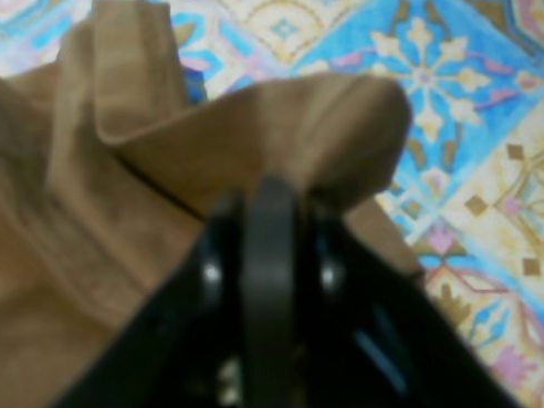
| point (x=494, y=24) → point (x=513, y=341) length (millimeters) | 151 |
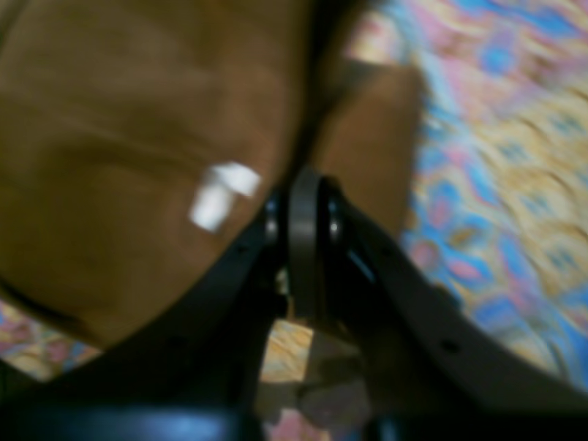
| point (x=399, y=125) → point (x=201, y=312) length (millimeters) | 134 |
